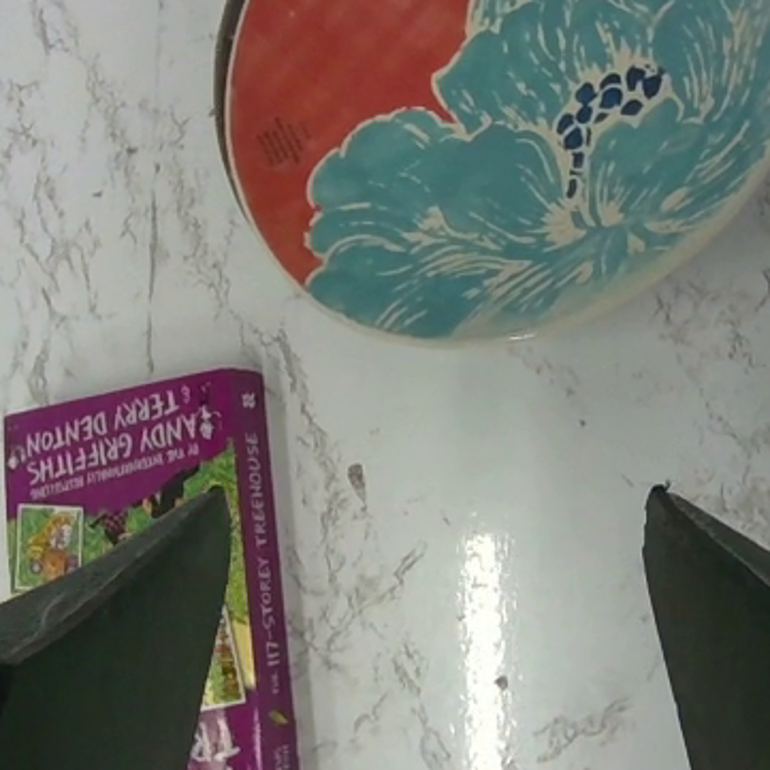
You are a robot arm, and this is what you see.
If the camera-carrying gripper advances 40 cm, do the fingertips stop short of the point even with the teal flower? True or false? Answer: False.
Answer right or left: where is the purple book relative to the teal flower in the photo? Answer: Left.
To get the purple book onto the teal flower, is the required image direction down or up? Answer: Up.
